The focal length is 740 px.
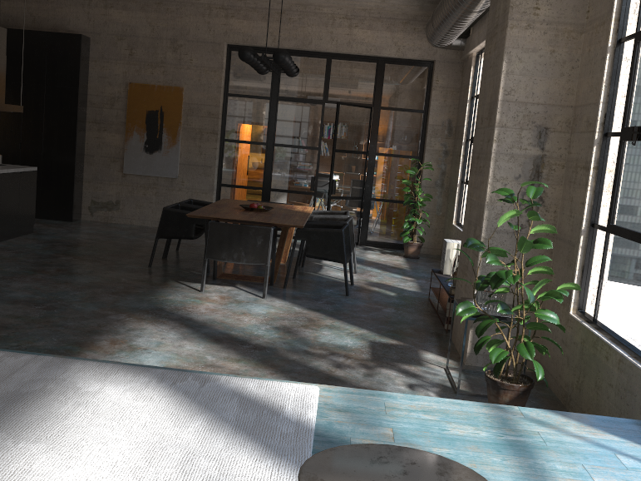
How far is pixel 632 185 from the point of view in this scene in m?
4.58

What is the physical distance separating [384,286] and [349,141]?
3687 millimetres

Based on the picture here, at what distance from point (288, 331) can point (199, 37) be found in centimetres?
704

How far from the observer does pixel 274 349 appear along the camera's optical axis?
19.3ft

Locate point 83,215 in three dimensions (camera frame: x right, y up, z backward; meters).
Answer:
(-4.03, 0.42, -12.38)

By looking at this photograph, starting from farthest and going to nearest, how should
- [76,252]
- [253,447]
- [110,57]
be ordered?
[110,57]
[76,252]
[253,447]

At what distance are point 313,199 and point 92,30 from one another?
15.0 feet

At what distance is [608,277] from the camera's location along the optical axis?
4.82 meters

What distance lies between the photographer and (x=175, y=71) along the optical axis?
39.4 feet

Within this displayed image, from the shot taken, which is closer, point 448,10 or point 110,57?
point 448,10

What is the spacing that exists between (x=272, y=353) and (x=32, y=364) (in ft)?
7.98

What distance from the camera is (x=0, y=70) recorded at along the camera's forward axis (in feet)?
31.5

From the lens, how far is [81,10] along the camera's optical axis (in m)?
11.9

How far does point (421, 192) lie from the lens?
1147 centimetres

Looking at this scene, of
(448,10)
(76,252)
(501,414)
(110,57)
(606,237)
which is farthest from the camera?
(110,57)

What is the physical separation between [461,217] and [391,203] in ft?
5.80

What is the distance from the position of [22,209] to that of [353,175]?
16.9ft

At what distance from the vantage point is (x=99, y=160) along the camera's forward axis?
40.2ft

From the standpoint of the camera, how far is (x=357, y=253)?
37.9 ft

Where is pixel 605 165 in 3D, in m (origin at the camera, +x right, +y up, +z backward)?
(1.93, 0.51, -5.09)

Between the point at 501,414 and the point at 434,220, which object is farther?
the point at 434,220

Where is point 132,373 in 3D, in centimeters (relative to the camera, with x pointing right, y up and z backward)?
(-92, -65, -359)

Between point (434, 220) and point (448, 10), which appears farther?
point (434, 220)
